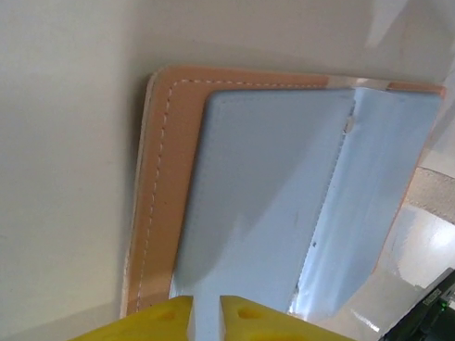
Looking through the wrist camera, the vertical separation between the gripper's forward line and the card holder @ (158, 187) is 0.037 m up.
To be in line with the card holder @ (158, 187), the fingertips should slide 0.010 m left.
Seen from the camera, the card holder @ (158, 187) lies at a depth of 0.077 m.
